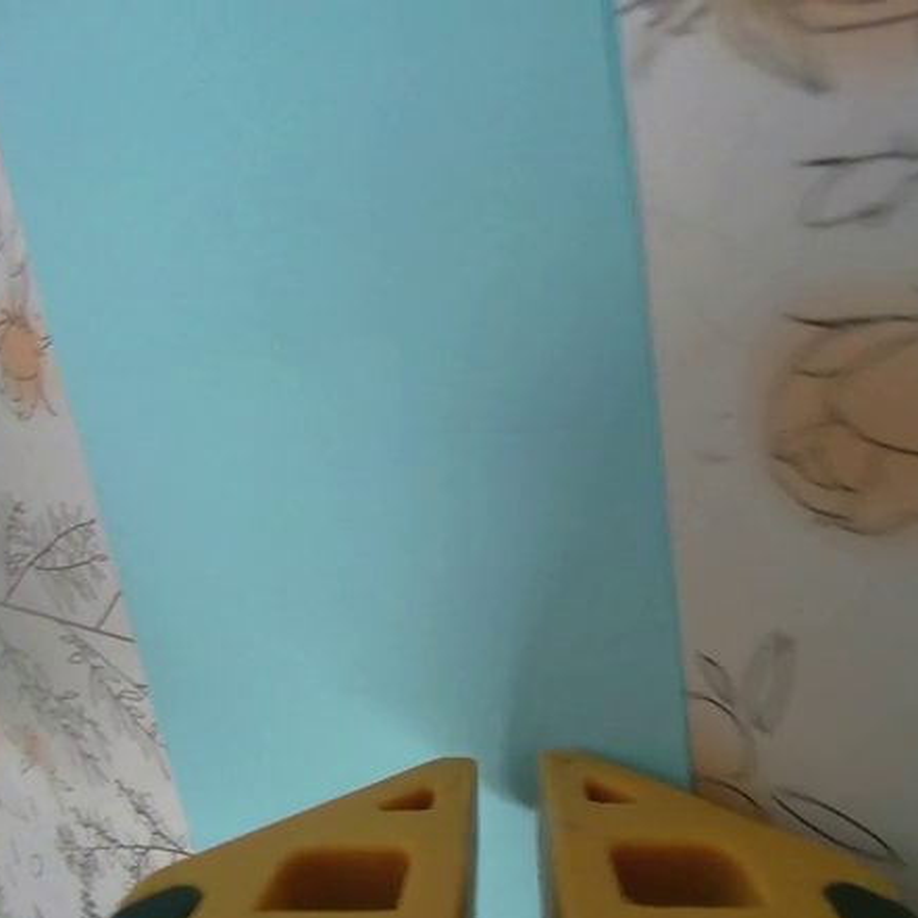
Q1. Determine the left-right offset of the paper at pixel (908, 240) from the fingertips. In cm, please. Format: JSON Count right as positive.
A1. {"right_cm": 3}

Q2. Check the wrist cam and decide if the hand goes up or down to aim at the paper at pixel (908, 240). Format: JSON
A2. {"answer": "up"}

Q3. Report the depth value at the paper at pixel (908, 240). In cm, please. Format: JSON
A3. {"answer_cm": 6}

